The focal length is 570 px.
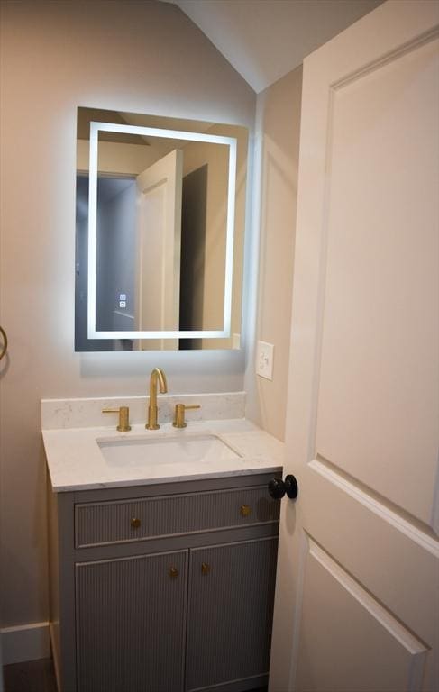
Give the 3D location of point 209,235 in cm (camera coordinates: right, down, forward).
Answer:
(-4, -41, 214)

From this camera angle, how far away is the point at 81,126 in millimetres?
1927

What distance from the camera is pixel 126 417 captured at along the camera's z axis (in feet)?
6.77

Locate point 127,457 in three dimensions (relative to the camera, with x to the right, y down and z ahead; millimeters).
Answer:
(-322, 390, 2010)

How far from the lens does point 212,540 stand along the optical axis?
1771 millimetres

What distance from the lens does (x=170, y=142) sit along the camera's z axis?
2.04m

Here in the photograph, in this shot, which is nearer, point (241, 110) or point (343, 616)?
point (343, 616)

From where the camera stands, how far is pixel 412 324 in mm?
1088

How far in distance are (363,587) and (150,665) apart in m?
0.84

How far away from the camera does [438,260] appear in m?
1.02

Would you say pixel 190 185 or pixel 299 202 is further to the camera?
pixel 190 185

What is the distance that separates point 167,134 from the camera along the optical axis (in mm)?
2025

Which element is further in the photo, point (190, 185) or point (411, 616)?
point (190, 185)

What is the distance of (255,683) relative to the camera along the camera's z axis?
1.91m

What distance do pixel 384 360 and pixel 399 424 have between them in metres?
0.13

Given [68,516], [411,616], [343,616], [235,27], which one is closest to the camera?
[411,616]

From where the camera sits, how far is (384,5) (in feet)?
3.75

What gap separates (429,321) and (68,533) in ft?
3.73

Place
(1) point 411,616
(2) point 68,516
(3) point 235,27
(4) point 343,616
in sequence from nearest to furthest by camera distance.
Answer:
(1) point 411,616, (4) point 343,616, (2) point 68,516, (3) point 235,27

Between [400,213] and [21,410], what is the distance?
57.4 inches

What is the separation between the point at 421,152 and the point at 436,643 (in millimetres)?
896

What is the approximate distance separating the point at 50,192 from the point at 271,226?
0.77m

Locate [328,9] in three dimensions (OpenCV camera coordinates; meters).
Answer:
(0.30, -0.91, 1.55)
